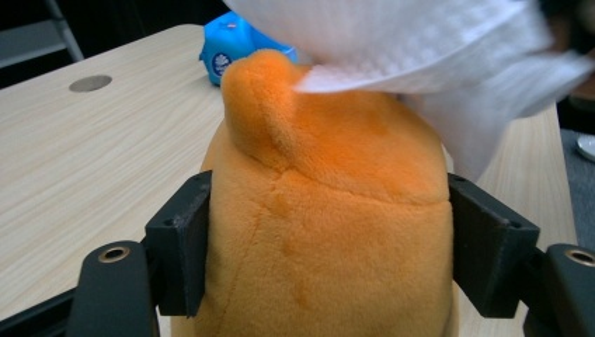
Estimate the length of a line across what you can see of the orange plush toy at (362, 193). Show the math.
Real span ≈ 6.0 cm
Opposite edges: (211, 193), (448, 193)
Span in pixels = 448 − 211 = 237 px
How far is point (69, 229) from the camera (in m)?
0.214
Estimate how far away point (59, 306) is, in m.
0.059
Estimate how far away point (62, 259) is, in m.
0.196
